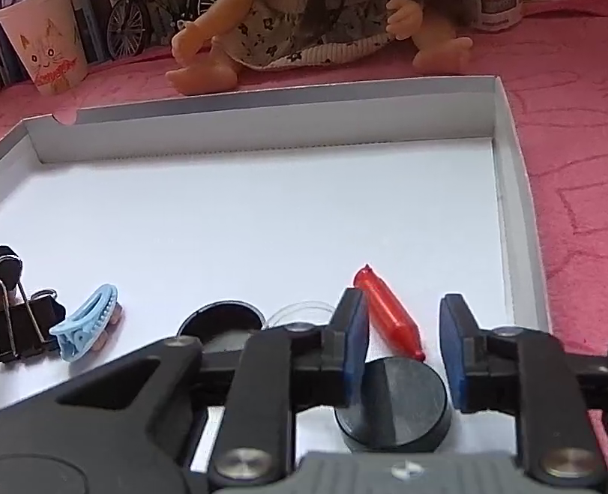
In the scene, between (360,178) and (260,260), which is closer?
(260,260)

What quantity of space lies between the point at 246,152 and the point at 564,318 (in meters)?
0.19

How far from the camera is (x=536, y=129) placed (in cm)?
26.8

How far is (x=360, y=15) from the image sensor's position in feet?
1.16

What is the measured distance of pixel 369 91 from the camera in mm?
270

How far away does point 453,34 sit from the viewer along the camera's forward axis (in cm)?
34.1

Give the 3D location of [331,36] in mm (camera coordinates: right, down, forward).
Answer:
(17, -146, 371)

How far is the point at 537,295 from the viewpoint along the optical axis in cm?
14.9

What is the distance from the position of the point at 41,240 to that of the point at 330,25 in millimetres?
237

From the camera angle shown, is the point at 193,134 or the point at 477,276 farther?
the point at 193,134

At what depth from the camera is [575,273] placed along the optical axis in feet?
0.62

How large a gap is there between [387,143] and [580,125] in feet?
0.34

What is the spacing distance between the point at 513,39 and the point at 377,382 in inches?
11.79

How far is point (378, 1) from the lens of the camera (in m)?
0.34

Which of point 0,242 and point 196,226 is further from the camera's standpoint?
point 0,242

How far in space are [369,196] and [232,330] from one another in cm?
9.4

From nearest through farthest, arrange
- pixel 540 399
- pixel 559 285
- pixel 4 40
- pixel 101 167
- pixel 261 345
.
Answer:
pixel 540 399
pixel 261 345
pixel 559 285
pixel 101 167
pixel 4 40

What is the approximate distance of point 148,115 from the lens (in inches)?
12.20

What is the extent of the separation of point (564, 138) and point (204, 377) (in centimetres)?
23.4

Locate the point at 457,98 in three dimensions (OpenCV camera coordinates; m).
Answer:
(0.075, -0.073, 0.260)

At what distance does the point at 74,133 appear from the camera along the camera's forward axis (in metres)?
0.33

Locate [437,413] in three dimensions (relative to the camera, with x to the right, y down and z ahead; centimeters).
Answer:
(3.6, 4.8, 15.0)

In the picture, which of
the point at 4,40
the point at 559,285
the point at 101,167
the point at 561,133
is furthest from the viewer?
the point at 4,40
